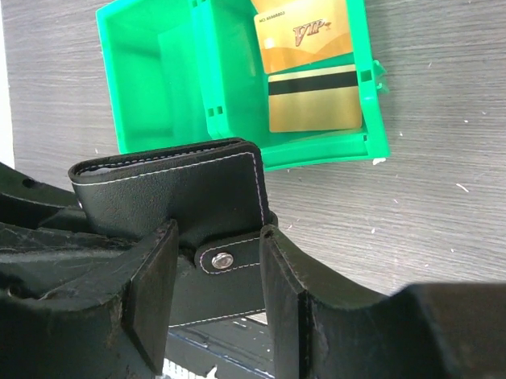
Query: With the camera as the reference point, is the black snap-closed card holder @ (194, 183) farther or closer than the green bin @ (184, 73)?
Result: closer
Query: Relative to the line the gripper points along, is the black snap-closed card holder @ (194, 183) at most 10 millimeters off?
Result: no
Query: For the black snap-closed card holder @ (194, 183) to reach the green bin @ (184, 73), which vertical direction in the image does it need to move?
Result: up
Query: Which way along the left-right axis of the frame is the green bin @ (184, 73) from the hand?
Result: left
